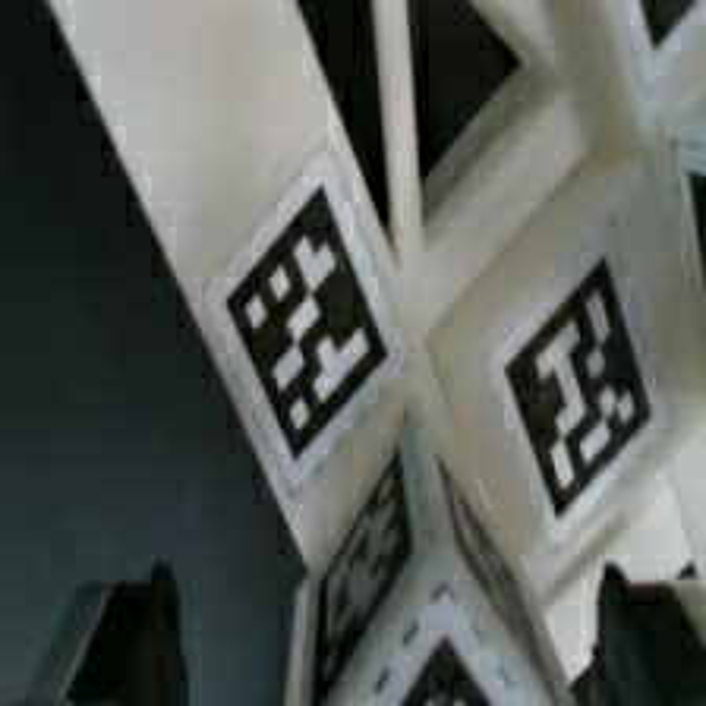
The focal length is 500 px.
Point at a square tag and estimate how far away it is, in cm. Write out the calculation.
Pixel: (304, 313)
Edges: (229, 351), (380, 296)
Apparent span = sqrt((380 - 229)^2 + (351 - 296)^2) = 161 px
Actual span: about 2.6 cm
Distance from the camera = focal length * actual span / apparent span = 500 * 2.6 / 161 = 8.1 cm
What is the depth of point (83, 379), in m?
0.185
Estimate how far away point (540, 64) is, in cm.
9.3
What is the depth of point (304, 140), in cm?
8.0
